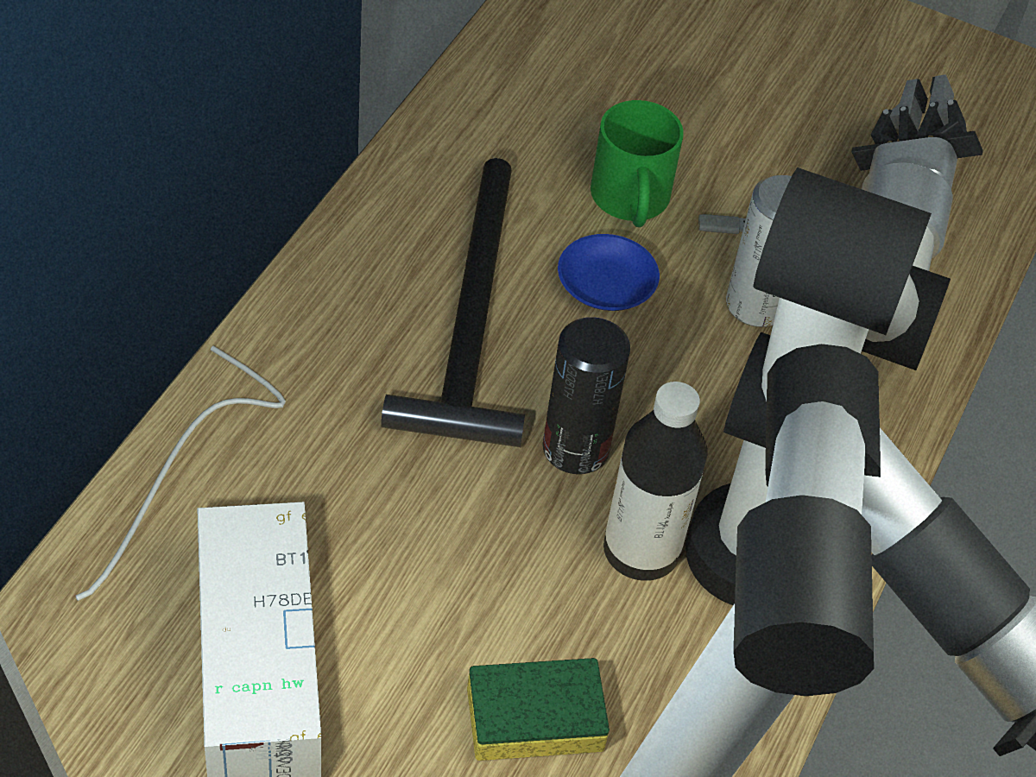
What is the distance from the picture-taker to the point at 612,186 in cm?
162.5

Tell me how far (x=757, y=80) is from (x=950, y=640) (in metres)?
0.885

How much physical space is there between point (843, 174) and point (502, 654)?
0.598 m

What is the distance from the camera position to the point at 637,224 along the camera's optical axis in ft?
5.260

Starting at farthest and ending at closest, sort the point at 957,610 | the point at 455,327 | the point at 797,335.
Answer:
the point at 455,327, the point at 797,335, the point at 957,610

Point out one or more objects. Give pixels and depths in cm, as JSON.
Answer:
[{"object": "hammer", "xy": [467, 337], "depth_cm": 151.7}, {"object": "sponge", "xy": [537, 709], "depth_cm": 130.8}]

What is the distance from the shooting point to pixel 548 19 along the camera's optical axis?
1806mm

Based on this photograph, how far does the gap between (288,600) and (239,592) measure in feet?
0.112

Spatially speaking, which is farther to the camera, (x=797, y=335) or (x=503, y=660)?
(x=503, y=660)

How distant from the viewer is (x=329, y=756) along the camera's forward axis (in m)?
1.306

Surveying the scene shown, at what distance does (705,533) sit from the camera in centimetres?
140.6

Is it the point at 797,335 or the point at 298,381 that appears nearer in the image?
the point at 797,335

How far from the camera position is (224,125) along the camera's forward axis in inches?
79.97

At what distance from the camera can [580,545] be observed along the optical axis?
1432mm

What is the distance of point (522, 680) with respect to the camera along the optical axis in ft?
4.333

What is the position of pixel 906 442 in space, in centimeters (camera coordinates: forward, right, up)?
(152.1, 31.2, -4.3)

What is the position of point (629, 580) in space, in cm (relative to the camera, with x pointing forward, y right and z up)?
(141.6, 8.4, -14.4)

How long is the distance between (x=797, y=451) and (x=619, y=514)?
442mm
